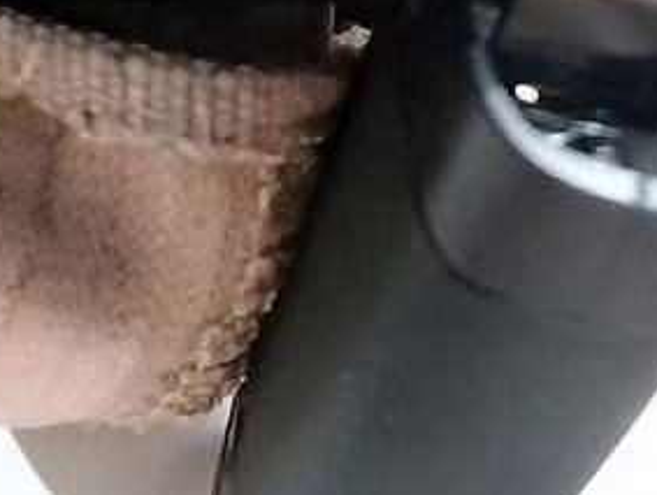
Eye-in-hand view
Could you estimate how far pixel column 361, row 349 is from the camera? Answer: The camera is 6.6 cm from pixel column 361, row 349.
Find the distance between pixel column 486, row 477 and the camera. Answer: Pixel column 486, row 477 sits about 7.3 cm away.
Depth estimate for pixel column 154, row 333, please. Answer: About 7.5 cm.
What depth does the camera see pixel column 193, row 91 at? Answer: 6.2 cm, roughly.
Is distance camera to pixel column 147, row 359 smaller than 4.8 cm? Write 1 for yes and 0 for no. Answer: 0
What's the z-distance of pixel column 100, row 80 from the camera? Answer: Its depth is about 6.1 cm.
distance from camera to pixel column 451, row 435? Answer: The depth is 7.0 cm.
Any idea how far pixel column 147, row 359 is from pixel column 100, row 80? Answer: Estimated: 3.2 cm.
